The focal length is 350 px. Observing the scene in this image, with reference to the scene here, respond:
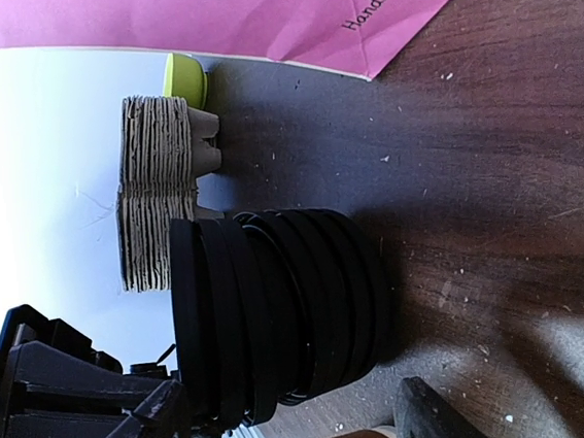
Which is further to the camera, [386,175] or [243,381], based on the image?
[386,175]

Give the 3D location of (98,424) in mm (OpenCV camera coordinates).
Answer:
(-65, 70, 92)

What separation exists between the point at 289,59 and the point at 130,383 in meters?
0.133

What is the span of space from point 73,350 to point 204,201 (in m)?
0.341

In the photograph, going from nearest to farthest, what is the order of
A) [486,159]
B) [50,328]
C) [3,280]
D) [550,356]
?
[550,356] < [486,159] < [50,328] < [3,280]

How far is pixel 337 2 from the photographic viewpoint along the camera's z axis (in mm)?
97

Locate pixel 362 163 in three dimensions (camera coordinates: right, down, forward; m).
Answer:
(0.034, -0.027, 0.164)

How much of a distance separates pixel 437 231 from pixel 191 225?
9.3cm

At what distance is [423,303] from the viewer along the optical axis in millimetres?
132

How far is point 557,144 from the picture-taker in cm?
7.9

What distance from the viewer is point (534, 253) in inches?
3.49

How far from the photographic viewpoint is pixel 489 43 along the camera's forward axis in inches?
3.71

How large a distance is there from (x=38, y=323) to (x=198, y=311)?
0.100m

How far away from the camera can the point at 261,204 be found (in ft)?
0.932

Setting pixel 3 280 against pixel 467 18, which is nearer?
pixel 467 18

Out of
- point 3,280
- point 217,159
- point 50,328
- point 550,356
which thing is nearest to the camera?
point 550,356

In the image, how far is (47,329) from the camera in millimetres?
138

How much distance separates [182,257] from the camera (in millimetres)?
115

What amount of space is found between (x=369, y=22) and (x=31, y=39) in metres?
0.115

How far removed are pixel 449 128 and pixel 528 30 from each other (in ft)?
0.153

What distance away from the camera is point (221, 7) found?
9.1cm

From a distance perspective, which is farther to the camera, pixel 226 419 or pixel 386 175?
pixel 386 175

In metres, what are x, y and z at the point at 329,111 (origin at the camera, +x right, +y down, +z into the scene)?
(0.021, -0.059, 0.186)
